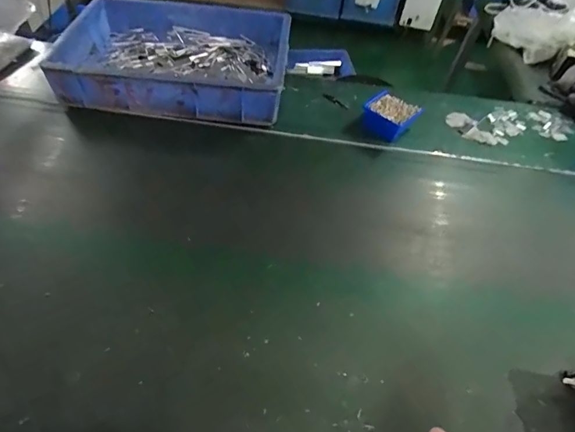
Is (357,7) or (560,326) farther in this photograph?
(357,7)

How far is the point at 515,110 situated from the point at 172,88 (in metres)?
0.942

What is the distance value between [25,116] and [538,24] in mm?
1523

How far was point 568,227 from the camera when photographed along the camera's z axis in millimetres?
1064

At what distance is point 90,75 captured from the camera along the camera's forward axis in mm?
867

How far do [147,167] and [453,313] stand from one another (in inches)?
37.87

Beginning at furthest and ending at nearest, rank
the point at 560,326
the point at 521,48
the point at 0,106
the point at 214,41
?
the point at 521,48 → the point at 214,41 → the point at 560,326 → the point at 0,106

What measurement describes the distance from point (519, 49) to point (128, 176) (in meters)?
1.278

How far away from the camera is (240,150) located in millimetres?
1067

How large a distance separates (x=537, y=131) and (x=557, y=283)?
40.5 cm

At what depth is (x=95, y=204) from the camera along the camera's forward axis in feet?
3.357

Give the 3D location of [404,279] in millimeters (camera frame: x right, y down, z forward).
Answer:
(245, 135, 837)

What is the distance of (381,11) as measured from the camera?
95.74 inches

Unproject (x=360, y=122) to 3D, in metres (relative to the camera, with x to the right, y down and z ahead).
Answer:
(0.181, -0.235, 1.007)

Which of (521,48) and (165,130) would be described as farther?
(521,48)

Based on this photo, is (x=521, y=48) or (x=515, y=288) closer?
(x=515, y=288)

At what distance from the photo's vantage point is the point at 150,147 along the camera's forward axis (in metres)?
1.045

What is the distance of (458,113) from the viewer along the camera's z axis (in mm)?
1096

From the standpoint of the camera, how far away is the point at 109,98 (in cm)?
94.3

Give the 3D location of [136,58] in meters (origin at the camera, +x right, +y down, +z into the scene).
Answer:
(-0.417, -0.432, 1.050)

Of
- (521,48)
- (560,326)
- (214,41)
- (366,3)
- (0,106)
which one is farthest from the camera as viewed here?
(366,3)

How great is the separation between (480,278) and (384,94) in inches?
22.76

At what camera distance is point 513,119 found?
1.127 m
